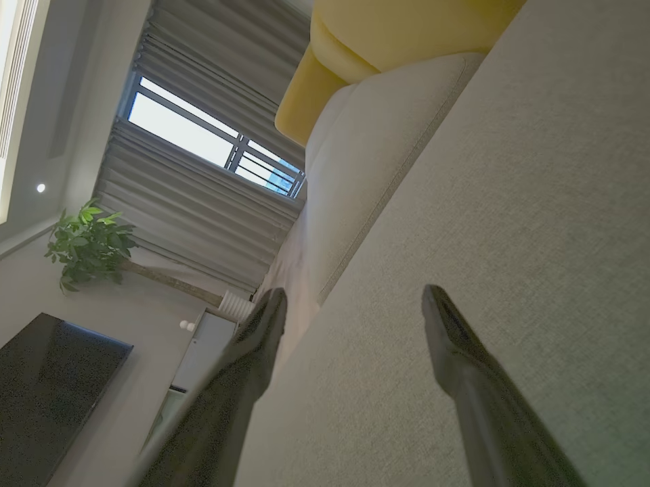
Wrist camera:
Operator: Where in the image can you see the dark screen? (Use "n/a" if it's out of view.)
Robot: column 17, row 400
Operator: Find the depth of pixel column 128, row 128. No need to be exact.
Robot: 12 feet
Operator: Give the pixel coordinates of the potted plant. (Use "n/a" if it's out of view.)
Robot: column 88, row 244
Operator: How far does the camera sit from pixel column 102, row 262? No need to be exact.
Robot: 11 feet
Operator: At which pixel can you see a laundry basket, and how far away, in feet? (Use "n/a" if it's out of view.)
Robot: n/a
